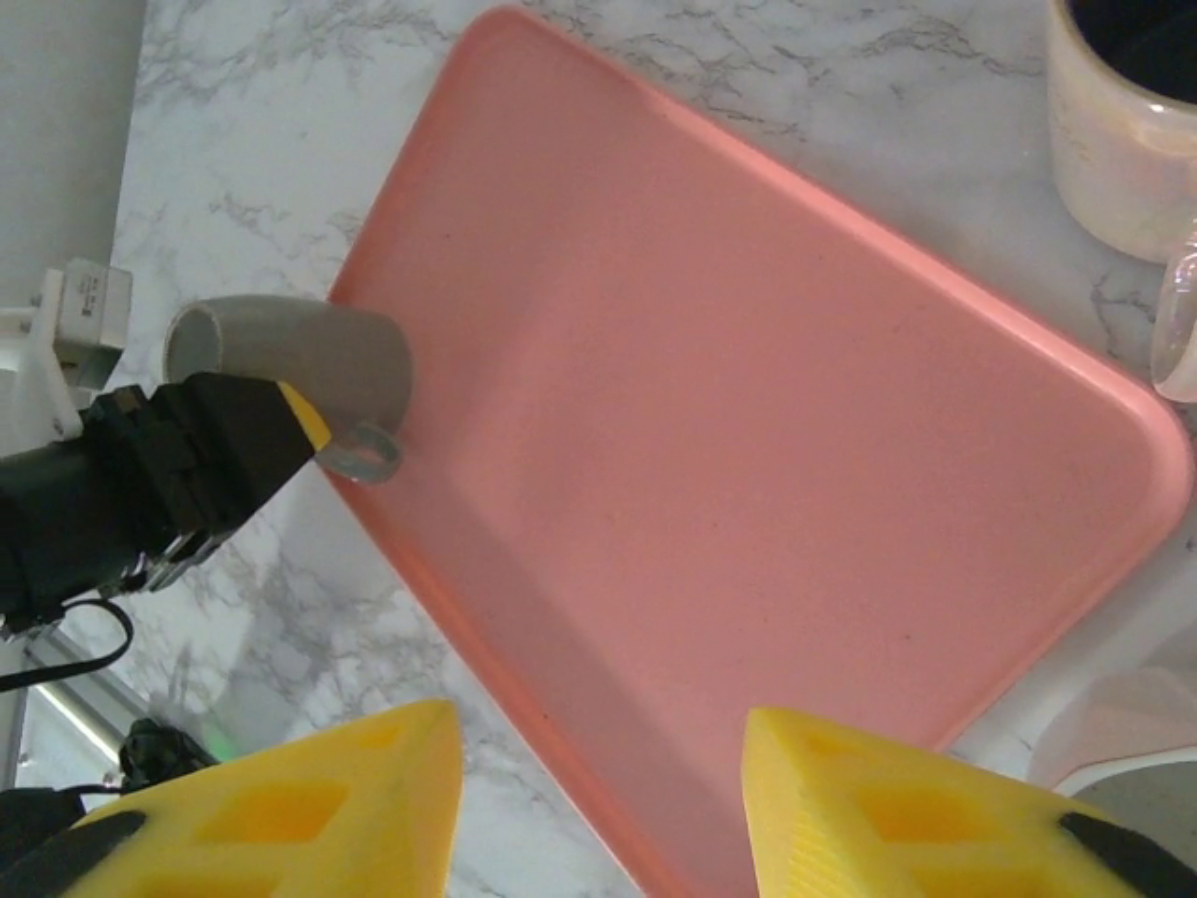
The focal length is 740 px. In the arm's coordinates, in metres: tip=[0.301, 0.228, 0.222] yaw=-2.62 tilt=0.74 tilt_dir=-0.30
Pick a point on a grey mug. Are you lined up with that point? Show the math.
Grey mug: pixel (290, 358)
Spot straight below the gripper: (907, 596)
Gap right in the picture ~ -0.265 m
Gap up in the picture ~ 0.107 m
Picture right, in the arm's axes = (cos(yaw), sin(yaw)) = (cos(-2.62), sin(-2.62)) = (-0.867, -0.498)
Picture up, in the arm's axes = (-sin(yaw), cos(yaw)) = (0.498, -0.867)
Move = gap right * picture right + gap up * picture up = -0.265 * (-0.867, -0.498) + 0.107 * (0.498, -0.867) = (0.283, 0.039) m
Goal = tip + move = (0.301, 0.228) + (0.283, 0.039) = (0.584, 0.267) m
Length of the move = sqrt(0.283**2 + 0.039**2) = 0.286 m
Lined up (within 0.02 m)? 0.286 >= 0.02, so no
